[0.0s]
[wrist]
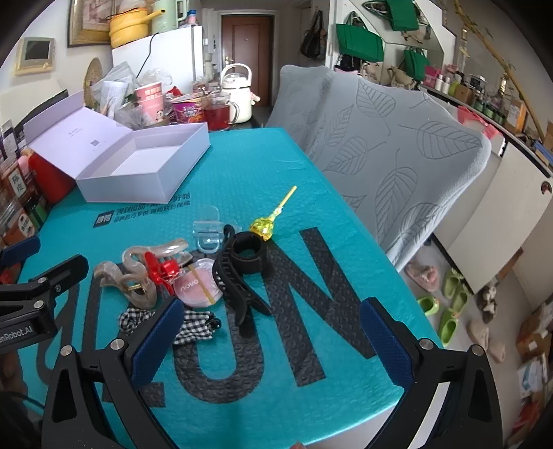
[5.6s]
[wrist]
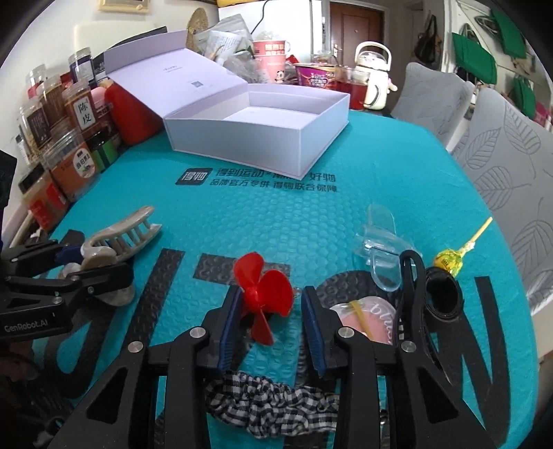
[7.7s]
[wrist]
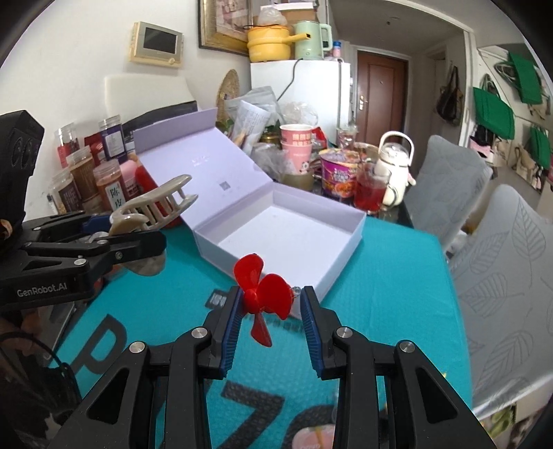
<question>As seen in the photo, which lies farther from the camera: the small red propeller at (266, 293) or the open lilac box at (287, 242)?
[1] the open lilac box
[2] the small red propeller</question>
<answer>[1]</answer>
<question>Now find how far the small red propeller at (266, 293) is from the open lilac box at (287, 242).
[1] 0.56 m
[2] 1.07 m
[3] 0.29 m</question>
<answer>[3]</answer>
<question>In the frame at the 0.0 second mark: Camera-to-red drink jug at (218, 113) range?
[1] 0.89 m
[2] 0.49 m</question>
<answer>[2]</answer>
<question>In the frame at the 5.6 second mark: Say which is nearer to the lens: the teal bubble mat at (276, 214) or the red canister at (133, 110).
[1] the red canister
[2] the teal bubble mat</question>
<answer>[2]</answer>
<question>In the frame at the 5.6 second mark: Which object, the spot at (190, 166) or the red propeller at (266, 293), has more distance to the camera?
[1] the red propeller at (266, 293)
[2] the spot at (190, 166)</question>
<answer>[2]</answer>
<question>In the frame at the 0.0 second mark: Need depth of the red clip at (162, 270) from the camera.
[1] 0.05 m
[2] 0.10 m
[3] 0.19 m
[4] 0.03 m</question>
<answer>[3]</answer>
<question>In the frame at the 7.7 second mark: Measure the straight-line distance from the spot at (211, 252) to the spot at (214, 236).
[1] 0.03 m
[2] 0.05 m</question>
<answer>[2]</answer>
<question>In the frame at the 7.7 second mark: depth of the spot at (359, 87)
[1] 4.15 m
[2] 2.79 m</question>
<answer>[2]</answer>
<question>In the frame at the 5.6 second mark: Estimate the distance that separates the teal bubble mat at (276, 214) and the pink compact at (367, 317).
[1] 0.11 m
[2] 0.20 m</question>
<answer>[1]</answer>
